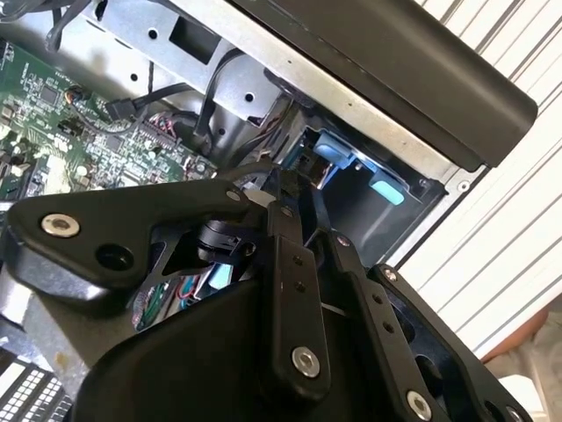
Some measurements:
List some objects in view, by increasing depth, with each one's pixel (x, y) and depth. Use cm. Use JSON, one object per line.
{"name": "black cable connector", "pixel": [121, 109], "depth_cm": 25.3}
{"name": "green circuit board", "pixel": [46, 149], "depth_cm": 29.2}

